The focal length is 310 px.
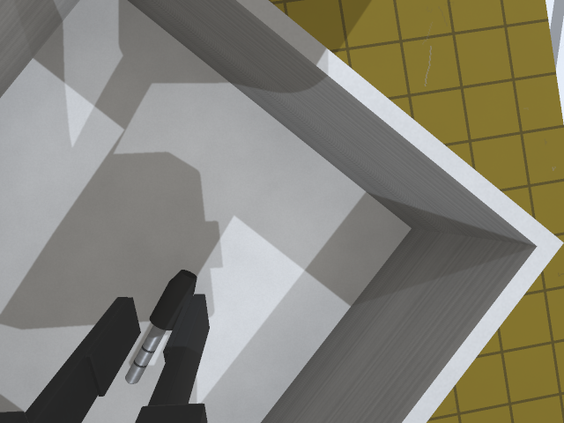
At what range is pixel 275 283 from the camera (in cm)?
14.8

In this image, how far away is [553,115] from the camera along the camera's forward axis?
157 mm

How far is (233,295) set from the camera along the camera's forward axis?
0.484 feet

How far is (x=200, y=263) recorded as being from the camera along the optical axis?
0.482 ft

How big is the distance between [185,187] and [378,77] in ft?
0.356

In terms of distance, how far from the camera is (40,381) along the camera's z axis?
0.144m

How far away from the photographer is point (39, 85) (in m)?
0.143

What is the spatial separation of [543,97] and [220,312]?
0.636ft

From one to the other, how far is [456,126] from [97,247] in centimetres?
18.4

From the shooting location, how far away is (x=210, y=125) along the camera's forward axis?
0.146 m

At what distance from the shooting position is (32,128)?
0.143m

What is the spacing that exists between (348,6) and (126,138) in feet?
0.411

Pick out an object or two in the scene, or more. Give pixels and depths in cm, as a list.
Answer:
- plug [163,320]: 13.4 cm
- bin [243,201]: 14.7 cm

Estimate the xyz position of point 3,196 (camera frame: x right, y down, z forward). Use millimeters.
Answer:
(-129, -7, 143)

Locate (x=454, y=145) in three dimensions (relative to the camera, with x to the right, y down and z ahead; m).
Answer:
(0.086, -0.033, 0.155)
